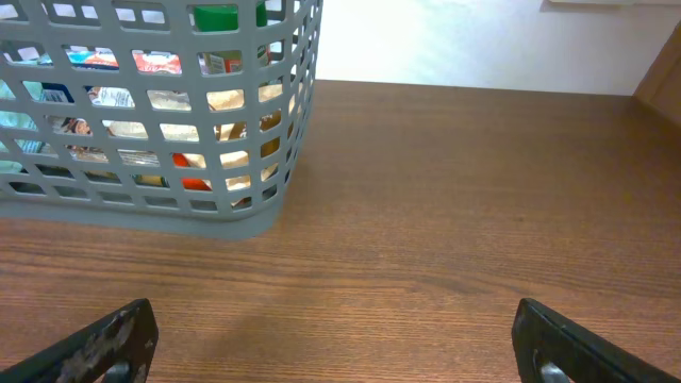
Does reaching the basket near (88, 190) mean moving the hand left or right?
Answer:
Left
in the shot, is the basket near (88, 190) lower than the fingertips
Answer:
No
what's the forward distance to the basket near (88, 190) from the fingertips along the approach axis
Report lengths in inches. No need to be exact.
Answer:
7in
